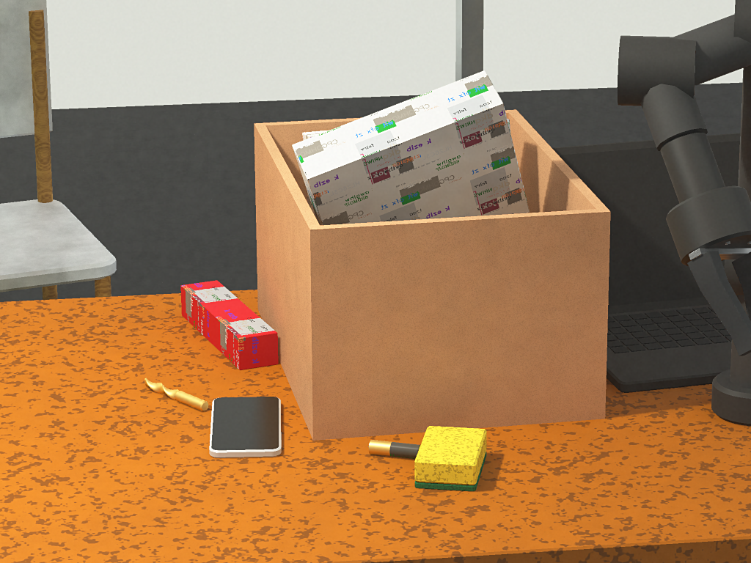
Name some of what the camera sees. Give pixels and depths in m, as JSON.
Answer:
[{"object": "box", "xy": [229, 325], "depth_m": 2.711}, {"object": "sponge", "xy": [450, 458], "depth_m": 2.378}]

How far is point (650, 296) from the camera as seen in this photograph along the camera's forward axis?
2825 mm

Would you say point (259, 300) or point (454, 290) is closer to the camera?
point (454, 290)

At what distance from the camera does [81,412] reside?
8.441 ft

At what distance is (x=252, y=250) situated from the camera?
5.856 metres

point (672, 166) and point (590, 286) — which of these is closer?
point (672, 166)

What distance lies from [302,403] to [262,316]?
0.291m

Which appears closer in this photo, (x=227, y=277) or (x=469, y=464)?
(x=469, y=464)

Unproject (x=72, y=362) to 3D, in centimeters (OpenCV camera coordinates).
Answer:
(-32.7, 8.7, 271.1)

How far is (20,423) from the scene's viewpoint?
8.351ft

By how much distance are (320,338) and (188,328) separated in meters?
0.381

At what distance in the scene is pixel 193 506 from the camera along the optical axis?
2.347 meters

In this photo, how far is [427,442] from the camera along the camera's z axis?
2416mm

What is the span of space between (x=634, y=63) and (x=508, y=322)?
33.5 cm

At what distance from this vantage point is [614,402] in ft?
8.505

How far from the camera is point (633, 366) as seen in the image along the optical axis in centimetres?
265.5

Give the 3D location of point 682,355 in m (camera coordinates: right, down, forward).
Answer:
(0.328, 0.080, 2.686)

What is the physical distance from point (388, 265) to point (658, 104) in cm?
33.2
